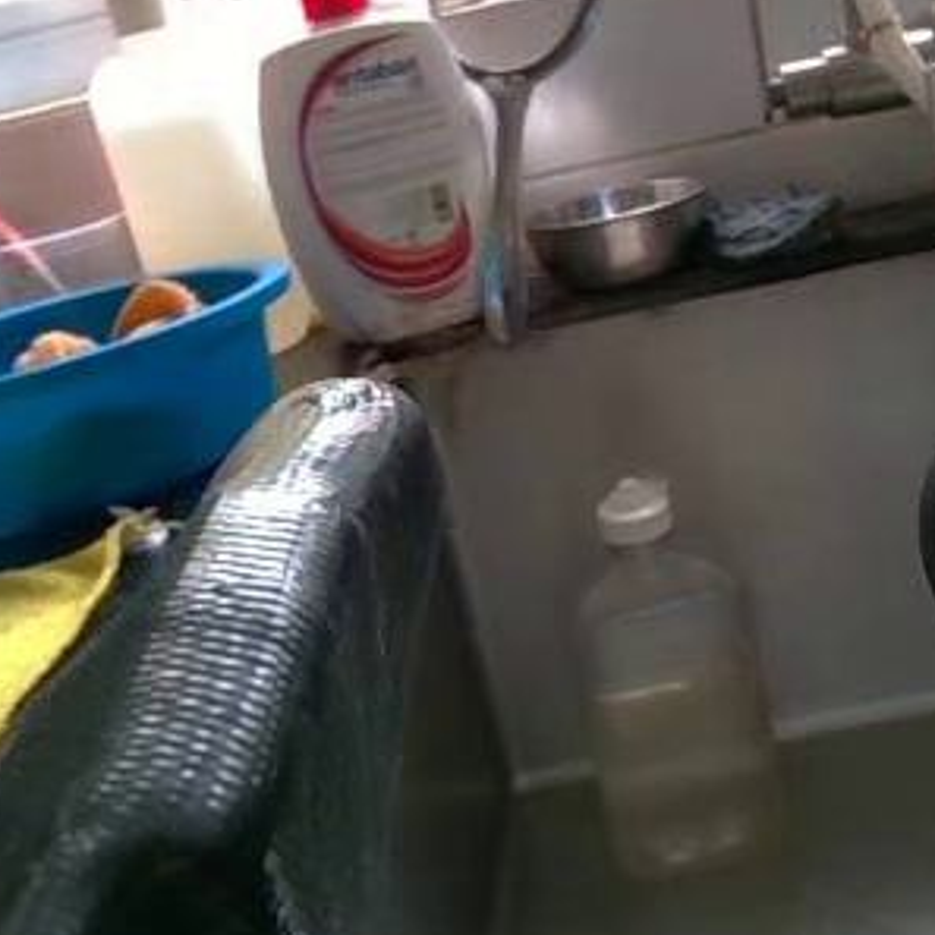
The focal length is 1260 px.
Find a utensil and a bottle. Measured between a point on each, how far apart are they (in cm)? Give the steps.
Utensil: pixel (609, 237), depth ≈ 53.7 cm
Bottle: pixel (684, 753), depth ≈ 52.4 cm
Gap across the image ≈ 21.9 cm
Depth gap = 53.7 − 52.4 = 1.3 cm
Total distance = √(gap across the image² + depth gap²) = √(21.9² + 1.3²) = 21.9 cm
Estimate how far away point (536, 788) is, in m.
0.588
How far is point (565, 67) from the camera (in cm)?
56.7
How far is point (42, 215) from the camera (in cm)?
57.4
